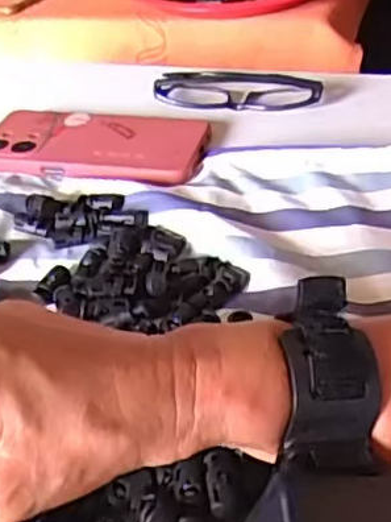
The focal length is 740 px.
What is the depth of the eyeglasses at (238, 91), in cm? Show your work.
Edges: (152, 89), (324, 92)
Physical size: about 13.9 cm
Size in pixels = sqrt((324 - 152)^2 + (92 - 89)^2) = 172 px
Distance from the camera = focal length * physical size / size in pixels = 740 * 13.9 / 172 = 59.8 cm
